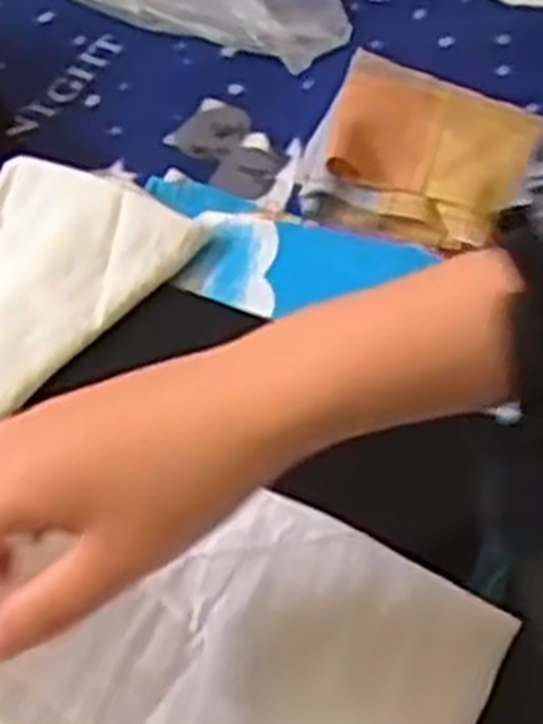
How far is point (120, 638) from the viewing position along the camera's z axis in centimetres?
42.7

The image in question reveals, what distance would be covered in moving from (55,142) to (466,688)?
0.431m

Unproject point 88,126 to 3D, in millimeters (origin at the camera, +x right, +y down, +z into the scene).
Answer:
(-118, -152, 720)

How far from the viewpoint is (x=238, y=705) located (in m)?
0.426

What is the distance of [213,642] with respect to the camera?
43.8 cm

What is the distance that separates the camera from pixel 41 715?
410 mm

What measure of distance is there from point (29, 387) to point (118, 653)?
152 mm

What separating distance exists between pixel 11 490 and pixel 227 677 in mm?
130

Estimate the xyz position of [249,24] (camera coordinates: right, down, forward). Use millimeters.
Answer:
(-15, -226, 743)

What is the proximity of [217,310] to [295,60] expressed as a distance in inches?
9.58

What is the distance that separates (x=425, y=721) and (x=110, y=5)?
0.541 m

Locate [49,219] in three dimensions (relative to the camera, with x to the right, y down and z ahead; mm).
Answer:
(-119, -76, 602)

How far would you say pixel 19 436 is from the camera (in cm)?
36.3

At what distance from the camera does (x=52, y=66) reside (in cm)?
74.6

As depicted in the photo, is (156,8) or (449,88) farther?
(156,8)

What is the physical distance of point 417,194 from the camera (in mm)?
608

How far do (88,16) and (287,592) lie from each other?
47.9 cm

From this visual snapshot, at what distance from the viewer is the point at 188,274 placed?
59.9 centimetres

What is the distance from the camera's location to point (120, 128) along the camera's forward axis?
71.4 centimetres
